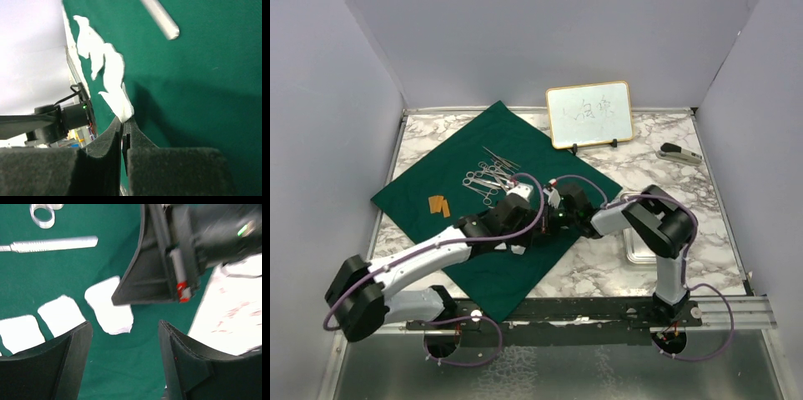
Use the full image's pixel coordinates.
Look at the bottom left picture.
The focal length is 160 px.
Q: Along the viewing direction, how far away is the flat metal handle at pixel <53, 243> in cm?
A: 20.8 centimetres, roughly.
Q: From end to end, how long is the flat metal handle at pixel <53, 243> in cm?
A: 11.0 centimetres, roughly.
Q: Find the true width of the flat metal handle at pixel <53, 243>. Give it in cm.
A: Approximately 1.4 centimetres.
